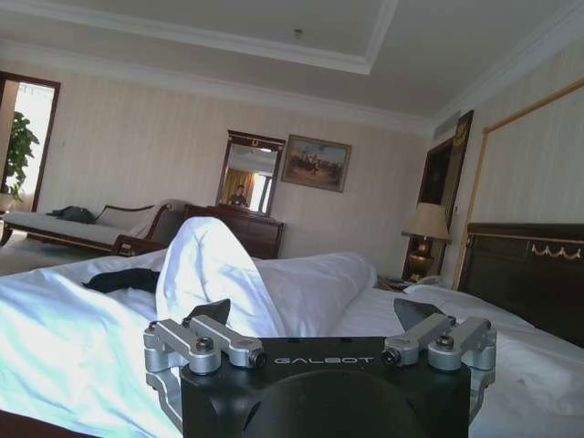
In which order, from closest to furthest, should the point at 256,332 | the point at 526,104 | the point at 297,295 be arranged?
the point at 256,332 → the point at 297,295 → the point at 526,104

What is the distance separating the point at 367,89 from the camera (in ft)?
12.57

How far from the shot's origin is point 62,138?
14.963ft

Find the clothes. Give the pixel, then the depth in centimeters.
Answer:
(124, 279), 117.6 centimeters

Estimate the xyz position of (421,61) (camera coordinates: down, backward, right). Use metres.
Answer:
(-1.374, -3.028, 1.095)

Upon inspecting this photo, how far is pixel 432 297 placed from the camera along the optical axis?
2180 mm

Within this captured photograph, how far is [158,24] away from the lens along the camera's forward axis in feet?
11.41

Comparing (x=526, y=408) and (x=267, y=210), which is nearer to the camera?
(x=526, y=408)

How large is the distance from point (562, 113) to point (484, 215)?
85.2 cm

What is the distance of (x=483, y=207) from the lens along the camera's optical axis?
2.65 meters

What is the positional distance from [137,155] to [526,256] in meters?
4.26

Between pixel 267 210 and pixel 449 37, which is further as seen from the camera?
pixel 267 210

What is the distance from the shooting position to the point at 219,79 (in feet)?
14.46

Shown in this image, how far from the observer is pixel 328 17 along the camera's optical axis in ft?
9.31

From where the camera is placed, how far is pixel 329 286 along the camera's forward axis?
1423mm

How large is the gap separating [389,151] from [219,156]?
2.09 metres

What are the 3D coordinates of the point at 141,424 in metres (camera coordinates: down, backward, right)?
(0.453, -0.803, -0.337)

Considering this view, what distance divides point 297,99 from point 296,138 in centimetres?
48.7
